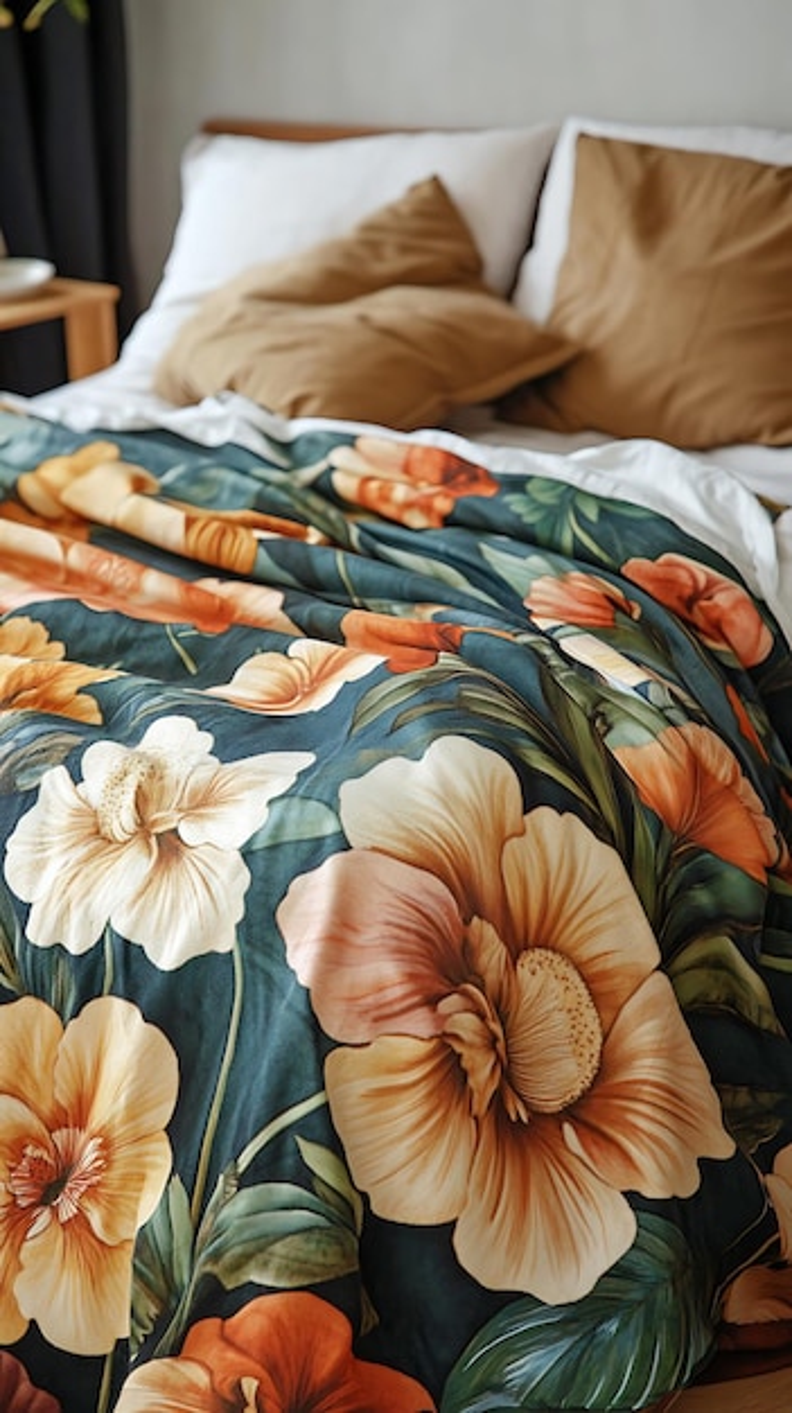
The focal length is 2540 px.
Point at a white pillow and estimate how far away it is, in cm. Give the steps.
Location: (330, 202)
Edges: (172, 247), (547, 156)
Span in pixels = sqrt((547 - 172)^2 + (247 - 156)^2) = 386 px
Real span: about 62.6 cm
Depth = focal length * real span / span in pixels = 2540 * 62.6 / 386 = 411.9 cm
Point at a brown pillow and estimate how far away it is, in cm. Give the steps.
Location: (362, 328)
Edges: (168, 350), (565, 341)
Span in pixels = sqrt((565 - 168)^2 + (350 - 341)^2) = 397 px
Real span: about 57.4 cm
Depth = focal length * real span / span in pixels = 2540 * 57.4 / 397 = 367.2 cm
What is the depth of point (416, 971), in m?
2.154
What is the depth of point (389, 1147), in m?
2.120
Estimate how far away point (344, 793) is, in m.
2.223
